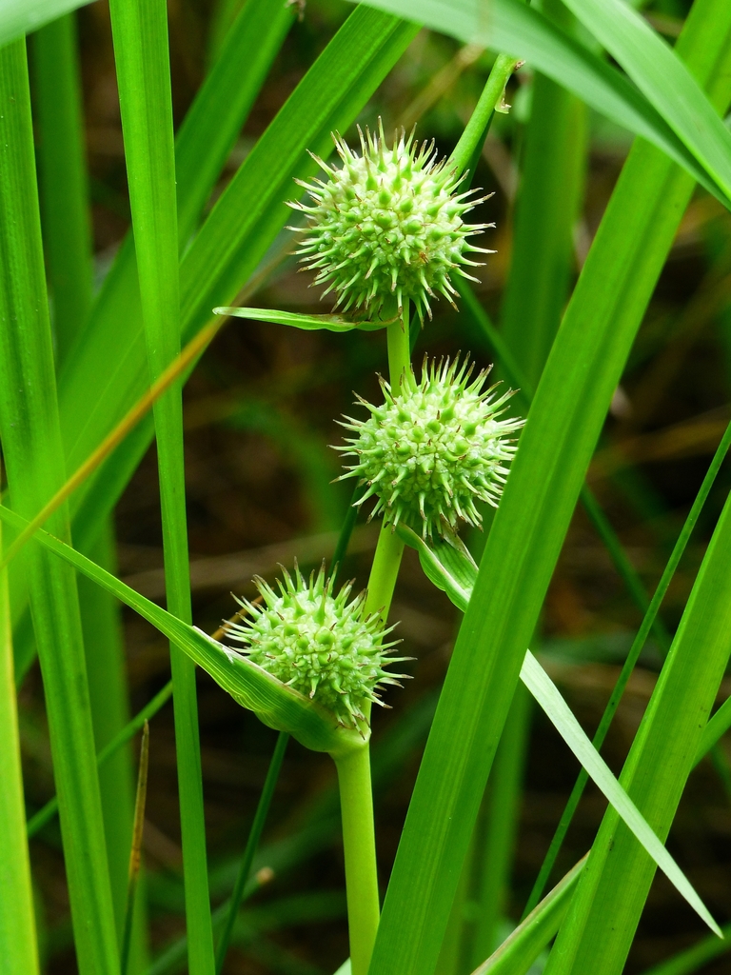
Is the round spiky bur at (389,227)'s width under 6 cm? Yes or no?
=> Yes
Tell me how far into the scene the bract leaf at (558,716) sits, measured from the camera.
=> 14.4 cm
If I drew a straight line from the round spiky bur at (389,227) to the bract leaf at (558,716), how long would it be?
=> 5.7 cm
